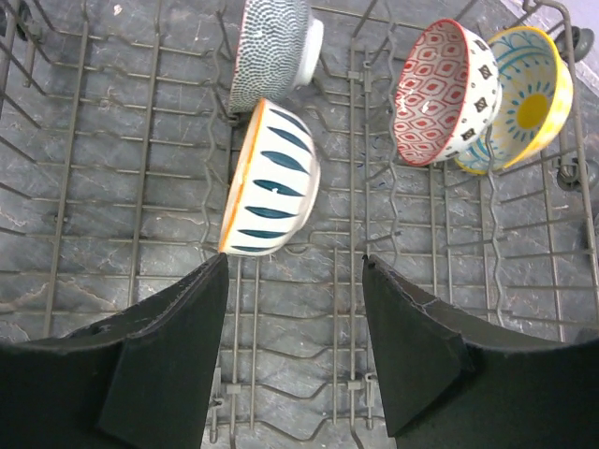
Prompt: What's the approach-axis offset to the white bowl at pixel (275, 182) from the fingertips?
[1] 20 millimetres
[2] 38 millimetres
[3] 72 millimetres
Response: 3

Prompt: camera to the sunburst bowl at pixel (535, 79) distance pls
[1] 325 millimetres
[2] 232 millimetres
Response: 1

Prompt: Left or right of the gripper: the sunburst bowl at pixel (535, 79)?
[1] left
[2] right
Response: 2

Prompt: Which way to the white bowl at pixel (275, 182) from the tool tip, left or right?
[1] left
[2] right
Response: 1

